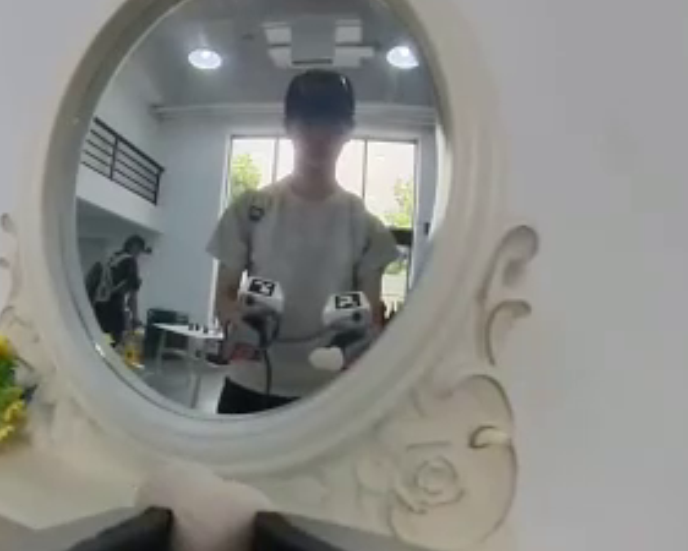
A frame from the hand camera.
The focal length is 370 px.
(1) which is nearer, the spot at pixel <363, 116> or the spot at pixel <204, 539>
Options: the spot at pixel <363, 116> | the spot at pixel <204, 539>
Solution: the spot at pixel <204, 539>
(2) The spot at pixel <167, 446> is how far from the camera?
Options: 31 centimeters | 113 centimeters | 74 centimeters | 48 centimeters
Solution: 31 centimeters
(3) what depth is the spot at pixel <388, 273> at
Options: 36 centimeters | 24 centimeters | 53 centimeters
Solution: 36 centimeters
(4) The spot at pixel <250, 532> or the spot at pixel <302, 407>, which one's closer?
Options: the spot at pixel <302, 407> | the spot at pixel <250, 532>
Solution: the spot at pixel <250, 532>
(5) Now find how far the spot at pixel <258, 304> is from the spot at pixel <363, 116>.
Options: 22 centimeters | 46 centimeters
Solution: 22 centimeters
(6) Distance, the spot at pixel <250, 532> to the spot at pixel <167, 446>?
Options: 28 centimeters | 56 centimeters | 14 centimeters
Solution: 28 centimeters
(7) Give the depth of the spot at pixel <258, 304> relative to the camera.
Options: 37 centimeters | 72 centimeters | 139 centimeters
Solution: 37 centimeters
